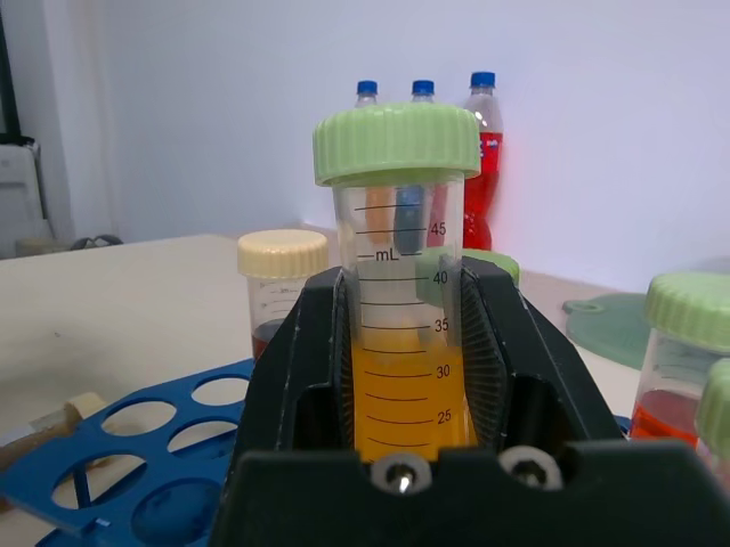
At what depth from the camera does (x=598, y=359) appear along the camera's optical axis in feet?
1.196

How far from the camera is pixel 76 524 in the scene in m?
0.119

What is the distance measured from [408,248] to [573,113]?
1.804 feet

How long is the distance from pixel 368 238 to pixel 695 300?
99 mm

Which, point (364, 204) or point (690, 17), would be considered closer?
point (364, 204)

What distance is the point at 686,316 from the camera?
125 millimetres

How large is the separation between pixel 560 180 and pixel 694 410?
48.4 cm

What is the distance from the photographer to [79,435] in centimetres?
16.7

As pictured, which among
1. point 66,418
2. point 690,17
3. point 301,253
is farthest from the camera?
point 690,17

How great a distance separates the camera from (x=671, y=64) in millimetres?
470

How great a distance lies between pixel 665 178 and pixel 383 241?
21.04 inches

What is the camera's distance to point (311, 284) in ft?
0.307

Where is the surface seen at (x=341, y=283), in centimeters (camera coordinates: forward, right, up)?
(9.7, -0.4, -0.2)

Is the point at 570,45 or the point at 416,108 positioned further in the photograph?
the point at 570,45

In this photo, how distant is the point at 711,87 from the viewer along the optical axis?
17.80 inches

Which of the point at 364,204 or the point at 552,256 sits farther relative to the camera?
the point at 552,256

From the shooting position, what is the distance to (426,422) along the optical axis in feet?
0.308

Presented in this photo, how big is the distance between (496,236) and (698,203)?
0.760 feet

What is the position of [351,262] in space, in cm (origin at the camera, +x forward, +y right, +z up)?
(9.2, -0.2, 0.2)

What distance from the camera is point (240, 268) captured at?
173mm

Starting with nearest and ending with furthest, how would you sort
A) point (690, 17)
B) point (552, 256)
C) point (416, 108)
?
point (416, 108) < point (690, 17) < point (552, 256)

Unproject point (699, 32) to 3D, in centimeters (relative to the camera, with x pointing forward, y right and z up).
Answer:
(45.0, 34.1, 24.3)

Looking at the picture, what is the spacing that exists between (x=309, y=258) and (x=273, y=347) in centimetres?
9.3
